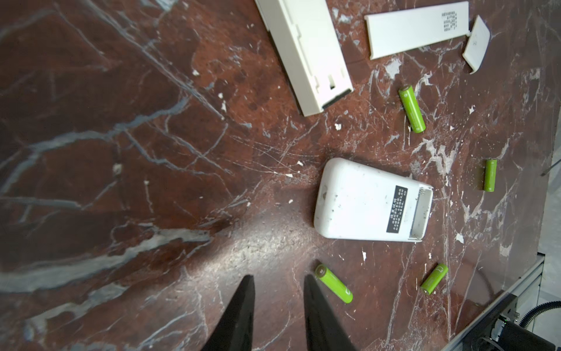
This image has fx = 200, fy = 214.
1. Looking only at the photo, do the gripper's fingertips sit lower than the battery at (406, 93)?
Yes.
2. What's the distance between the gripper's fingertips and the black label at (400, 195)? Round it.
Approximately 13cm.
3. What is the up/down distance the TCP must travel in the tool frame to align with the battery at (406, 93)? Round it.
Up 7cm.
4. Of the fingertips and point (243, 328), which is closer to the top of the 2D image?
The fingertips.
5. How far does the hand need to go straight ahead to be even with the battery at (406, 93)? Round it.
Approximately 12cm.
